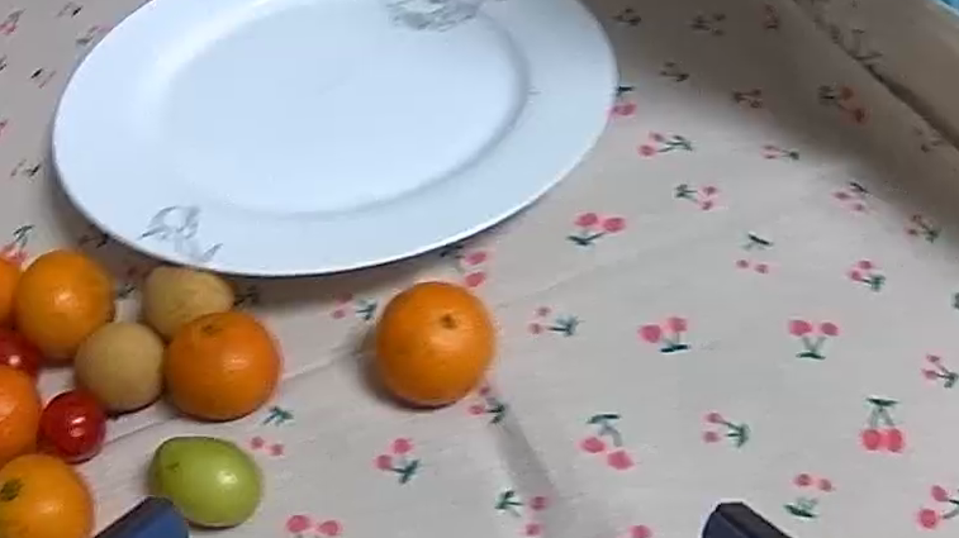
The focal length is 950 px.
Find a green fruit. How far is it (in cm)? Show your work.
Location: (207, 479)
Edges: (205, 437), (205, 525)
Span in the image = 525 − 437 = 88 px
Actual span ≈ 2.3 cm
Depth = focal length × actual span ÷ span in the image = 950 × 2.3 ÷ 88 = 24.8 cm
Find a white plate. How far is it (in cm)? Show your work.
Location: (313, 106)
Edges: (55, 160), (609, 50)
Span in the image = √((609 − 55)² + (160 − 50)²) = 565 px
Actual span ≈ 20.3 cm
Depth = focal length × actual span ÷ span in the image = 950 × 20.3 ÷ 565 = 34.1 cm
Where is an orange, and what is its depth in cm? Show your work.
Location: (221, 363)
Edges: (222, 313), (222, 420)
Span in the image = 420 − 313 = 107 px
Actual span ≈ 3.0 cm
Depth = focal length × actual span ÷ span in the image = 950 × 3.0 ÷ 107 = 26.6 cm
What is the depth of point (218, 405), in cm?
25.3
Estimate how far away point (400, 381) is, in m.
0.251
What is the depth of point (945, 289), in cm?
26.3
